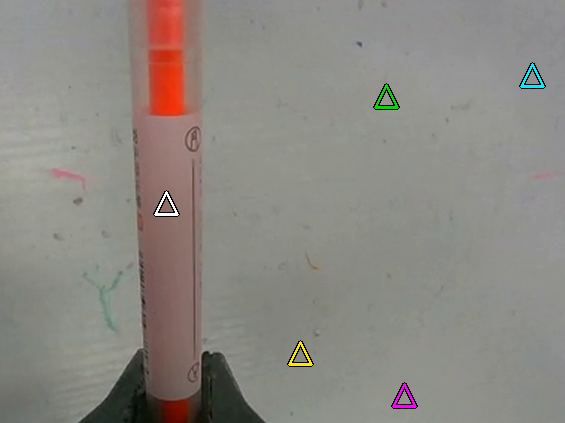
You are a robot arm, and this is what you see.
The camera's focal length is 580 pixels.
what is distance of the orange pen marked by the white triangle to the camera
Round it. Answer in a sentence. The camera is 3 in from the orange pen marked by the white triangle.
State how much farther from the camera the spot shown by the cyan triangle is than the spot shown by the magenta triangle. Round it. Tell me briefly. 3 in.
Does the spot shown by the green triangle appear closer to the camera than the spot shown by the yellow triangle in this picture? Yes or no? No.
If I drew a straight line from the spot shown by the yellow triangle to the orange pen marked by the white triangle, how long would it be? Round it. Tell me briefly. About 8 in, straight-line.
